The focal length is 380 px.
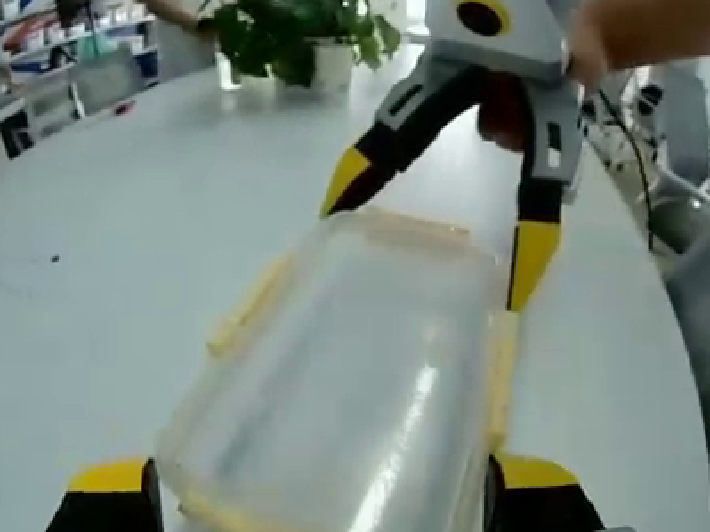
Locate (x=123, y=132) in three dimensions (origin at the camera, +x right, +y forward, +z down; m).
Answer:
(-0.440, 0.600, -0.266)

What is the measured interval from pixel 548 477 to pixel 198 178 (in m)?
0.44

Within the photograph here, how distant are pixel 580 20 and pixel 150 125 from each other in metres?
0.71

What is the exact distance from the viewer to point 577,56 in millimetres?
170

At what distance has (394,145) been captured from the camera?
0.21m

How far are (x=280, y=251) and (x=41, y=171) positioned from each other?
552mm

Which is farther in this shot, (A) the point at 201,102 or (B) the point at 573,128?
(A) the point at 201,102

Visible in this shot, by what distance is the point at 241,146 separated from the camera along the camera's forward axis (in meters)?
0.49

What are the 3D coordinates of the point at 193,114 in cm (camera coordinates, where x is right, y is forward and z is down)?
(-30.8, 64.6, -29.9)

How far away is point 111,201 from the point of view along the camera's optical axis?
376 mm

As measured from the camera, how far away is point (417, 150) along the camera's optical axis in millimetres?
220

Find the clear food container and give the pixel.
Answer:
(347,392)

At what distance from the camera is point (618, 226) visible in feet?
1.21

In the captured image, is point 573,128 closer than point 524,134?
Yes

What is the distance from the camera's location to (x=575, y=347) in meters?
0.23

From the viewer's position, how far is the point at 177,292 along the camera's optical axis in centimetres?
26.0

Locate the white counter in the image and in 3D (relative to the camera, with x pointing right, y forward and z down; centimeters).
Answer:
(11, 337), at (-28.0, 21.0, 5.5)

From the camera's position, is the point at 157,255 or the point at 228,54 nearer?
the point at 157,255

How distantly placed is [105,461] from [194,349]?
93 millimetres
